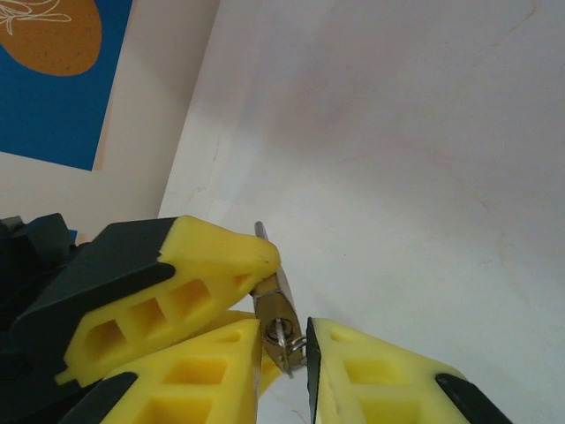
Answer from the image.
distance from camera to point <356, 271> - 233mm
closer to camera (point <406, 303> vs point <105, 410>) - Point <105, 410>
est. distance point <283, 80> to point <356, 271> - 224mm
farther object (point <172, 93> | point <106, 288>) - Point <172, 93>
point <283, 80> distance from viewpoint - 362mm
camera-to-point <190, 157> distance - 578mm
